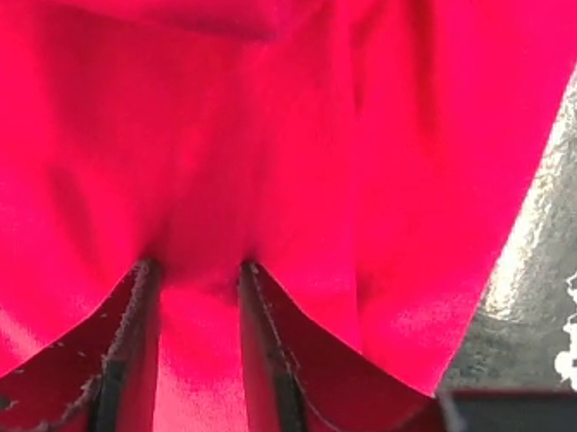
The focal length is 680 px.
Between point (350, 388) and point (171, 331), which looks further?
point (171, 331)

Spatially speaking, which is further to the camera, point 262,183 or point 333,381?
point 262,183

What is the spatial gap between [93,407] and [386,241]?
8.7cm

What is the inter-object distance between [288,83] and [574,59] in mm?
57

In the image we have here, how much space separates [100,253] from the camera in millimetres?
144

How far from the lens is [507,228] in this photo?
15.2 centimetres

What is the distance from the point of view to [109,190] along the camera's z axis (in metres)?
0.139

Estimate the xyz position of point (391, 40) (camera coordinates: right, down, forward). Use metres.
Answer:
(0.020, -0.035, 0.135)

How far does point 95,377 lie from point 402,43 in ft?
0.290

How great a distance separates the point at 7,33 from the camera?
12.5 centimetres

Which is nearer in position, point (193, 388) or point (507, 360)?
point (193, 388)

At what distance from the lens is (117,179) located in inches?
5.45

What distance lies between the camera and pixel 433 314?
6.09 inches

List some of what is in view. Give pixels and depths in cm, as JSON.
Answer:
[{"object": "red cloth", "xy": [198, 272], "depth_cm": 14.8}]

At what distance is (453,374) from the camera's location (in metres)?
0.193

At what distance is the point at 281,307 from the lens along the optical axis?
0.115 metres

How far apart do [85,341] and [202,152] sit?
0.173ft

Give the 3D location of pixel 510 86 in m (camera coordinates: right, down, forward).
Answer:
(0.044, -0.026, 0.138)
